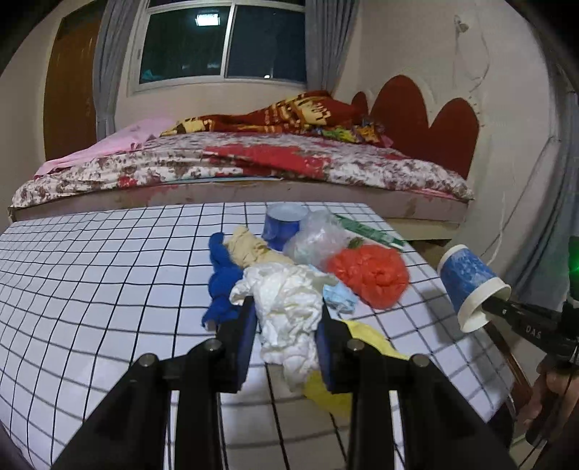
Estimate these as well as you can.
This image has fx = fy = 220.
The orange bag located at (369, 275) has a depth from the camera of 24.3 centimetres.
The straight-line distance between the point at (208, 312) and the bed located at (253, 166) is 40.8 centimetres.
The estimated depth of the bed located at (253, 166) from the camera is 51.5 centimetres.
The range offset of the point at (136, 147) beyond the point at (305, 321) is 54.6 centimetres.
